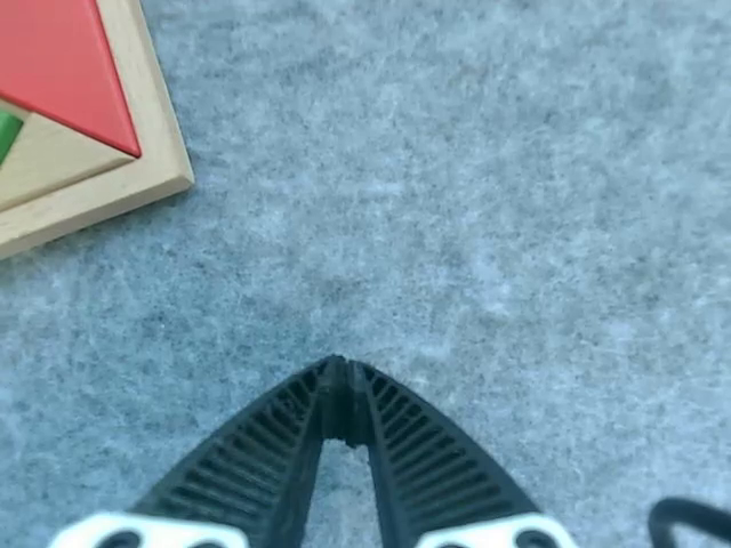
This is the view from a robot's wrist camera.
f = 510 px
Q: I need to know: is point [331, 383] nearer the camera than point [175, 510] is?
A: nope
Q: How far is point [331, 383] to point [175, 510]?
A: roughly 4.2 centimeters
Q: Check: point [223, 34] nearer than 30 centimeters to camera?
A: yep
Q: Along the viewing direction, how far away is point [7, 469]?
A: roughly 14.0 centimeters
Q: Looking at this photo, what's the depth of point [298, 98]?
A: roughly 15.1 centimeters
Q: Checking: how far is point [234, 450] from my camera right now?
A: roughly 9.1 centimeters
